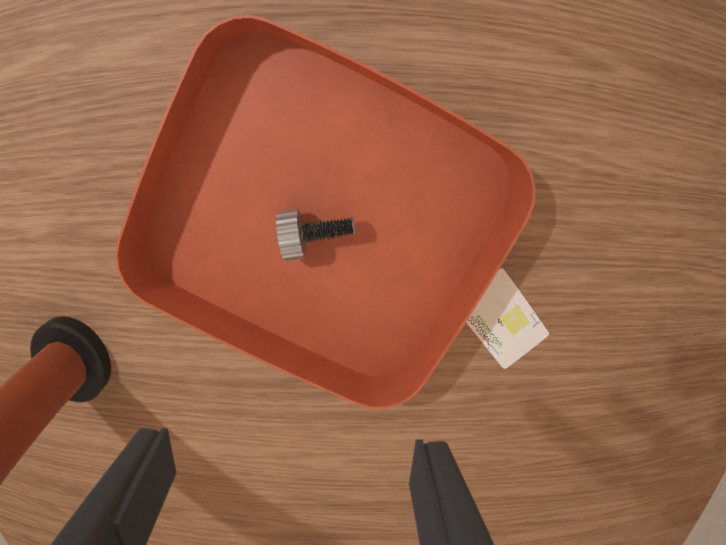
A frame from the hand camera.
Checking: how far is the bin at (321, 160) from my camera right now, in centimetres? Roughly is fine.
approx. 35 centimetres
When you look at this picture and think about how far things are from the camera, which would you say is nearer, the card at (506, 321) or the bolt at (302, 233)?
the bolt
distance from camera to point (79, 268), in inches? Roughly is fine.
approx. 15 inches
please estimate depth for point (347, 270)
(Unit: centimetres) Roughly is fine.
approx. 38 centimetres
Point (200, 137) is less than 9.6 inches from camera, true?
no
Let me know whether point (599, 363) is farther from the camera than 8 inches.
yes
